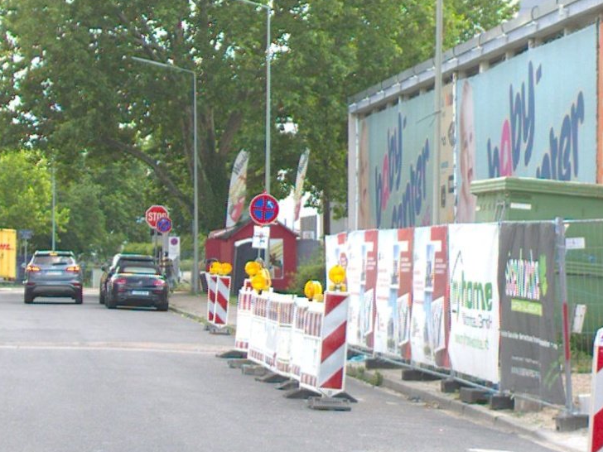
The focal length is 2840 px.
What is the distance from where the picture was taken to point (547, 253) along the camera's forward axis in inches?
1146

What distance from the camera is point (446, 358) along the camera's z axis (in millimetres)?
37379

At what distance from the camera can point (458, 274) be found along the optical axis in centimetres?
3502

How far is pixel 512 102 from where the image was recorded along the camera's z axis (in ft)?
244

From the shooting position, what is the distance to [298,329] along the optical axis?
37.6 meters

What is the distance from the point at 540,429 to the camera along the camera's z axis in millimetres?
25701
